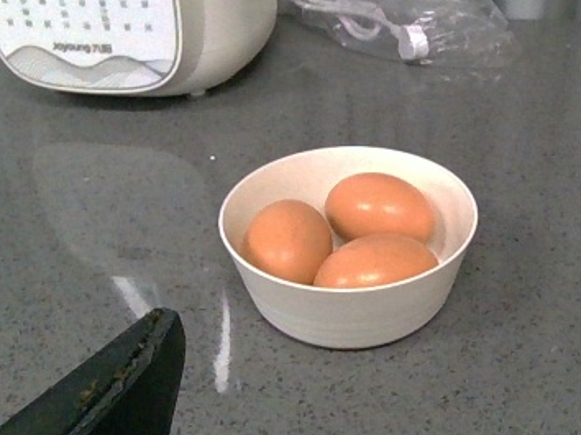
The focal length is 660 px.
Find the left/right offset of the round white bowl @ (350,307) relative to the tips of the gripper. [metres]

Left by 0.021 m

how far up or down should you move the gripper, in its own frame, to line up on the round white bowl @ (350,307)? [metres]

Down by 0.106 m

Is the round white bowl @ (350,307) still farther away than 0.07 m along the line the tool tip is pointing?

Yes

